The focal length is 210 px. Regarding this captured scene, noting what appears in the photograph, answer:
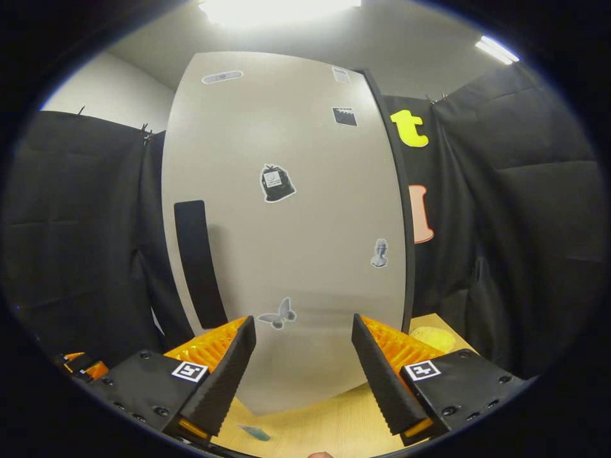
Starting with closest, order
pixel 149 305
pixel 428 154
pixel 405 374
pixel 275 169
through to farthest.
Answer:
1. pixel 405 374
2. pixel 275 169
3. pixel 149 305
4. pixel 428 154

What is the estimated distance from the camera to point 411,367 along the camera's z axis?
0.199 feet

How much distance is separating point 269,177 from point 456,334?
2.732ft

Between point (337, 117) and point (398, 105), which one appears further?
point (398, 105)

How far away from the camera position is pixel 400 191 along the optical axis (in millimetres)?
316

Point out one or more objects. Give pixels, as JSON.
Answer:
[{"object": "cabinet door", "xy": [283, 229]}]

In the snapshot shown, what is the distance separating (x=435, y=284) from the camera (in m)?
0.836

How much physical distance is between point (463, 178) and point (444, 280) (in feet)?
1.976

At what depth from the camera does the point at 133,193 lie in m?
0.752

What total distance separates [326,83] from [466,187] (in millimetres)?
917

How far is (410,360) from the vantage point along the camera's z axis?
0.233ft

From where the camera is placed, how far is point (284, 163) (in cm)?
27.5

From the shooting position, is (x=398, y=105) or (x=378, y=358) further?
(x=398, y=105)

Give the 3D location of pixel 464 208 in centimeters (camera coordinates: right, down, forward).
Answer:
(79.8, -11.9, 77.8)

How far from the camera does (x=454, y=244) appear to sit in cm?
80.7

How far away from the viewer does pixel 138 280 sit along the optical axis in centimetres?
72.7

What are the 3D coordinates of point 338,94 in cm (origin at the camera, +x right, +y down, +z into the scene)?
(6.3, -29.1, 30.2)

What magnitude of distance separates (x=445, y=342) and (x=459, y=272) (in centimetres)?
54.7
